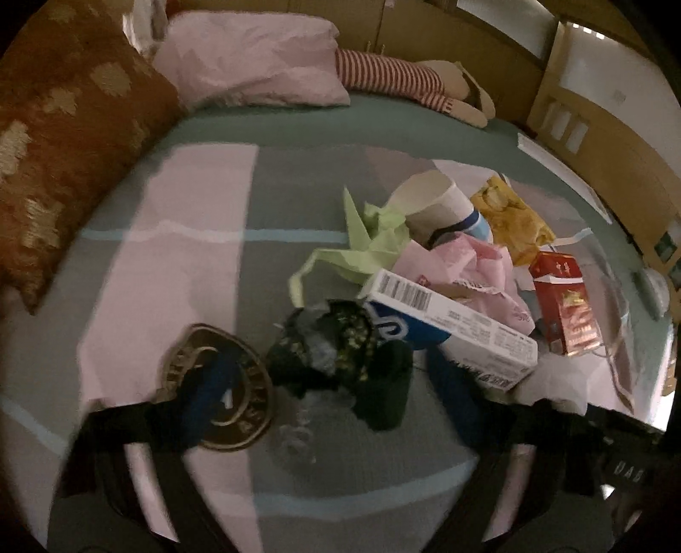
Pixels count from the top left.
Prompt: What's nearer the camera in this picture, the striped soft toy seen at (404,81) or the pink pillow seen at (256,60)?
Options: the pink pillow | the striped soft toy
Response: the pink pillow

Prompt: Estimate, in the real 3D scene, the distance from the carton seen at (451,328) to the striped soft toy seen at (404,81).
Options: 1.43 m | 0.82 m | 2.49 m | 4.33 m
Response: 0.82 m

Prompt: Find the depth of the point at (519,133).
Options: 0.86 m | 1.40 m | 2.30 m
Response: 0.86 m

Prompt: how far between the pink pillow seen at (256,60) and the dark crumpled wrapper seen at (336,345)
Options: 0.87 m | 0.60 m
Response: 0.60 m

